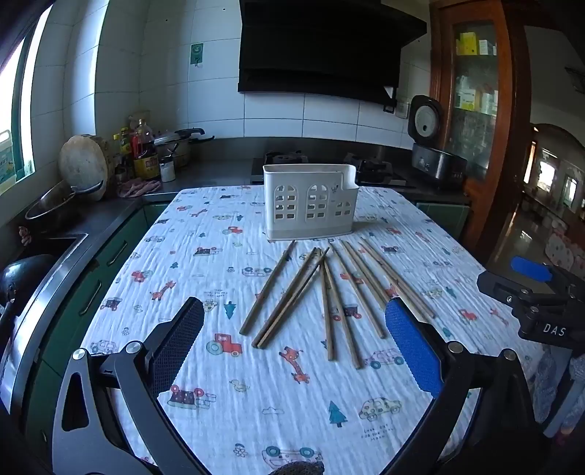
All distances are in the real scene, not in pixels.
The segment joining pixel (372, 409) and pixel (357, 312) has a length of fifteen centimetres.
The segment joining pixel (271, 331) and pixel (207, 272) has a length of sixteen centimetres.
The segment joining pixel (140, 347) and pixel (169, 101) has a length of one hundred thirty-eight centimetres.
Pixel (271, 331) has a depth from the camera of twenty-seven centimetres.
